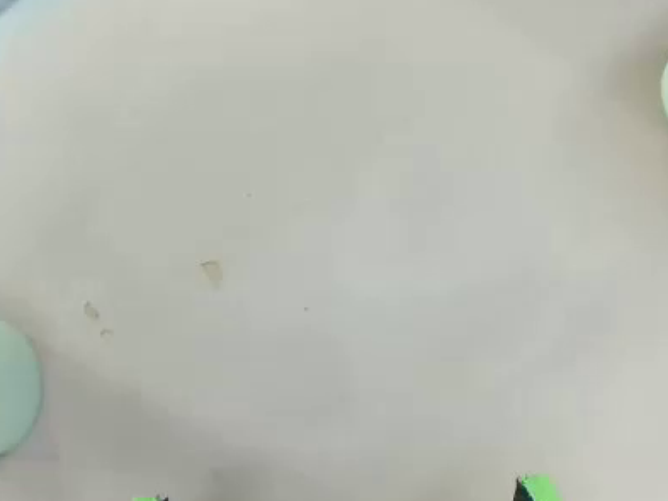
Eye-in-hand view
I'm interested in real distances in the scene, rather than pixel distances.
Prompt: Checking: how far is point 286,428 from point 5,343? Reply in plain English.
Response: Roughly 4.9 in.

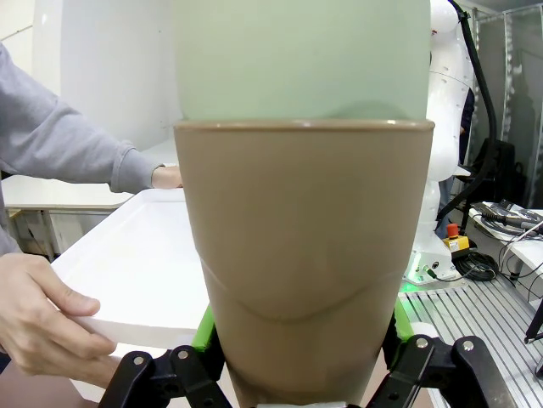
Prompt: Checking: how far is the tan cup near 301,255 from point 505,19? Reply in plain English.
Response: Roughly 153.1 in.

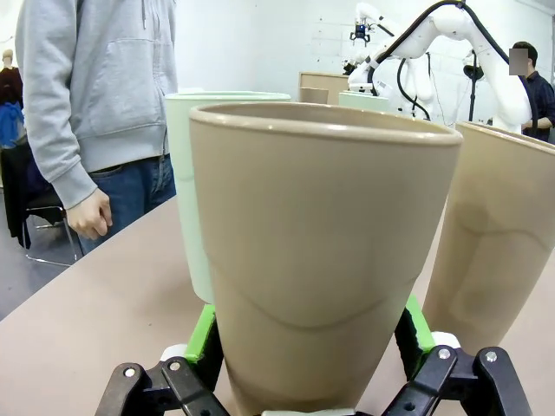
Prompt: Checking: how far is point 218,16 from the brown cup near 320,243? Reply in plain English.
Response: Roughly 113.0 in.

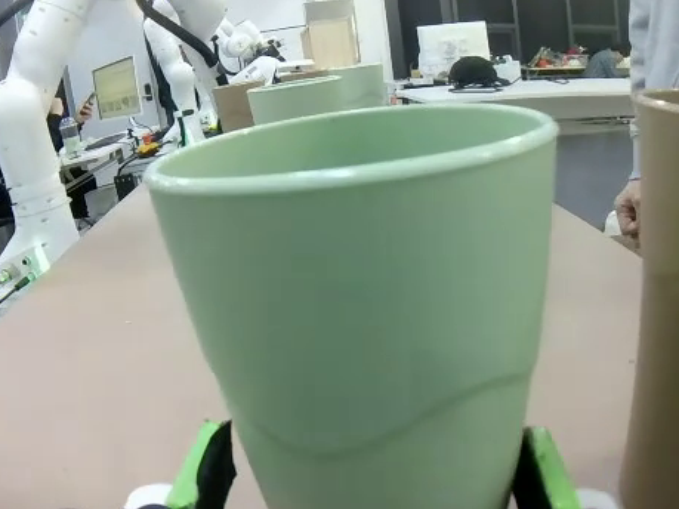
Prompt: Checking: how far is the green cup near 369,345 from point 187,236? Reply in plain English.
Response: Roughly 1.3 in.

